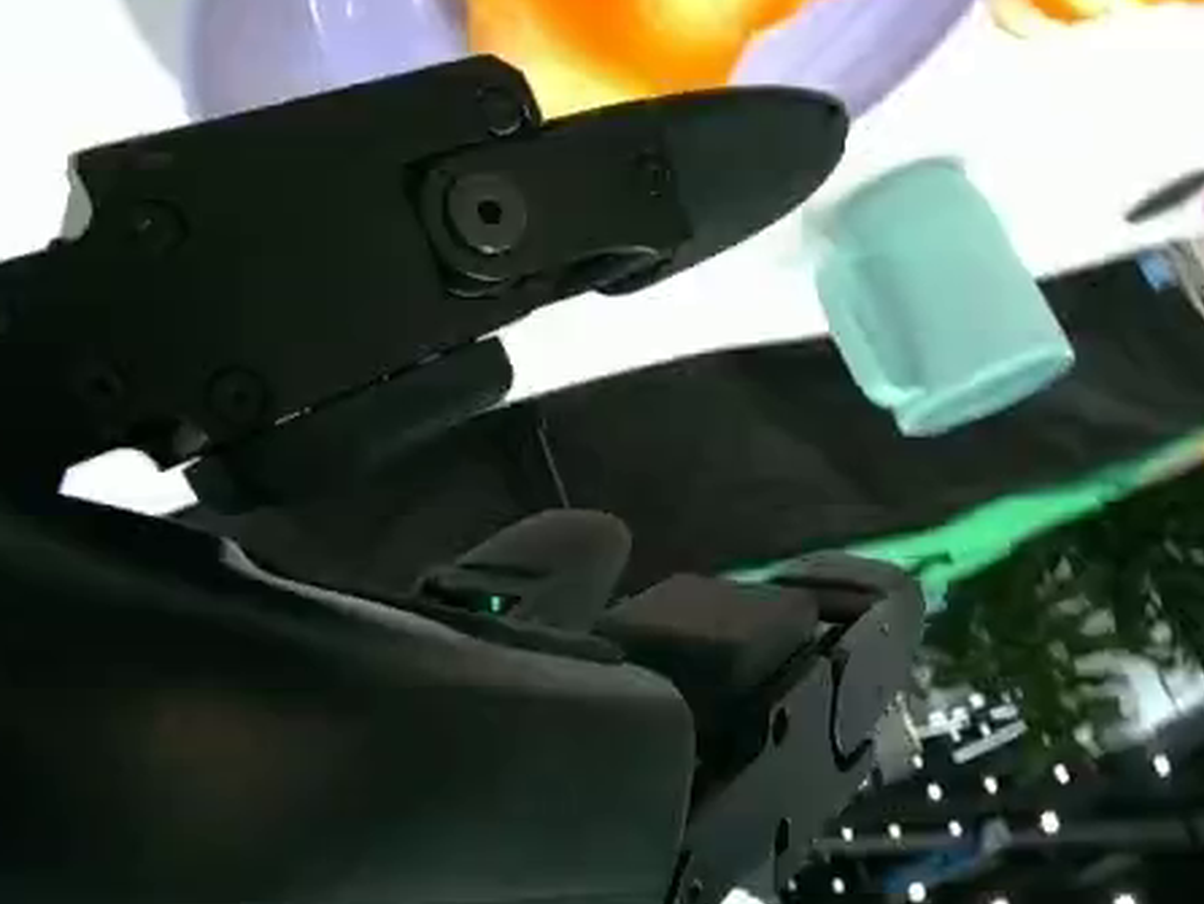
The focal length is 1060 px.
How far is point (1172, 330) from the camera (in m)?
1.05
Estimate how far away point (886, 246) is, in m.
0.43
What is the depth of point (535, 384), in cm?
50.7
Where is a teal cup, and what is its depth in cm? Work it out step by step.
Pixel: (946, 333)
Edges: (841, 349), (1013, 253)
Apparent size = sqrt((1013 - 841)^2 + (349 - 253)^2) = 197 px
True size ≈ 8.3 cm
Distance = focal length * true size / apparent size = 1060 * 8.3 / 197 = 44.7 cm
